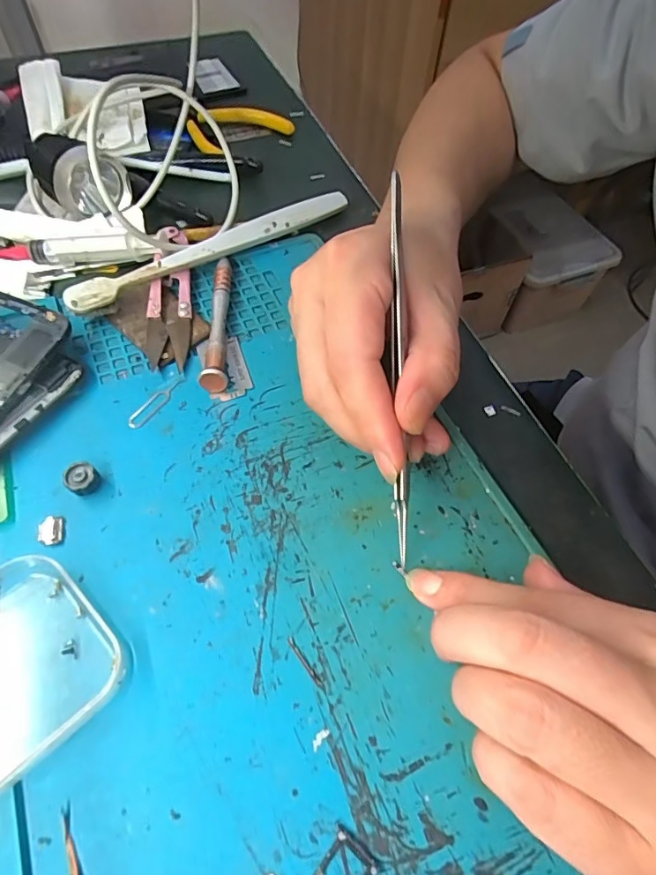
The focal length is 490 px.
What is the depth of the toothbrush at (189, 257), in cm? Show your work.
Edges: (65, 305), (346, 200)
Real span parallel to the image plane ≈ 17.6 cm
Apparent span = √((346 − 65)² + (305 − 200)²) = 300 px
Distance = focal length × real span ÷ apparent span = 490 × 17.6 ÷ 300 = 28.7 cm
